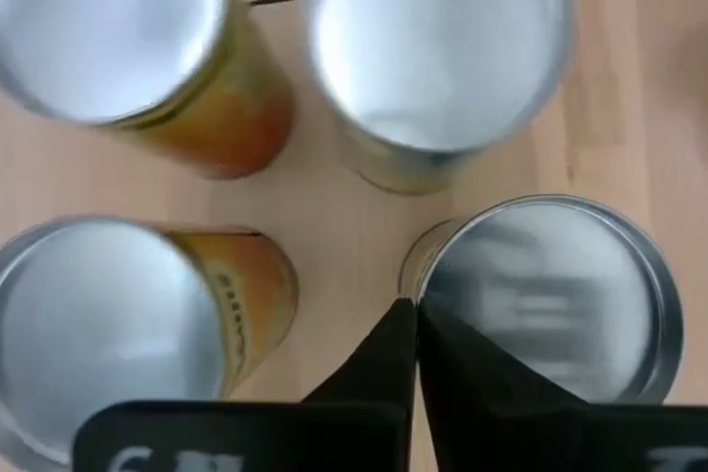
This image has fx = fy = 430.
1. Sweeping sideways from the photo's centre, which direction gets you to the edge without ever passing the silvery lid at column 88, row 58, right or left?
Right.
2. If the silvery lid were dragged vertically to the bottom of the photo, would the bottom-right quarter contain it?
No.
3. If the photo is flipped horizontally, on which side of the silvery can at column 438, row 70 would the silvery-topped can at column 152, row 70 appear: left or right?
Right.
